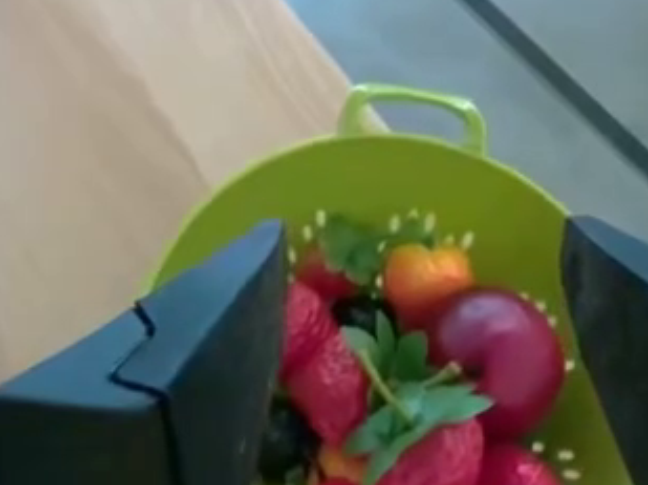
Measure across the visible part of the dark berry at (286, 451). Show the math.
True size: about 2.2 cm
Edge pixels: (277, 482), (299, 411)
Size in the image = sqrt((299 - 277)^2 + (482 - 411)^2) = 74 px
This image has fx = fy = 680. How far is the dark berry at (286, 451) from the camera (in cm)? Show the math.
Depth = focal length * true size / size in the image = 680 * 2.2 / 74 = 20.2 cm
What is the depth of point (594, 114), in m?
1.859
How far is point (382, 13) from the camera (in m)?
1.952
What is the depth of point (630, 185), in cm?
173.1
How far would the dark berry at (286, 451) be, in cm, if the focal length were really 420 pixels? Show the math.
Depth = focal length * true size / size in the image = 420 * 2.2 / 74 = 12.5 cm
